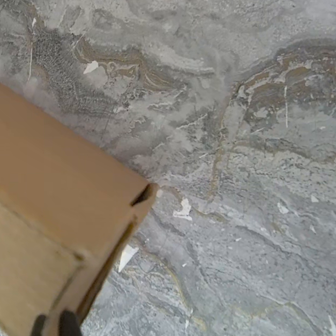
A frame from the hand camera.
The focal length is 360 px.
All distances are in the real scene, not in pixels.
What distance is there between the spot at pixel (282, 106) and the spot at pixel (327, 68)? approx. 3.7 centimetres
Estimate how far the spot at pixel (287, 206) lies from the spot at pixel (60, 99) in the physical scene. approx. 16.8 centimetres
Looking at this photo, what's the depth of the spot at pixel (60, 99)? approx. 26.5 centimetres
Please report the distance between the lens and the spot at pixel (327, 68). approx. 28.1 centimetres
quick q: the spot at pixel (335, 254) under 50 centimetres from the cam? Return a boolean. true
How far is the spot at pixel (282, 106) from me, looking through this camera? approx. 27.7 centimetres
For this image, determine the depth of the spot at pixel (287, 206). approx. 27.1 centimetres
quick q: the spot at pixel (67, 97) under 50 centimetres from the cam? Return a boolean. true
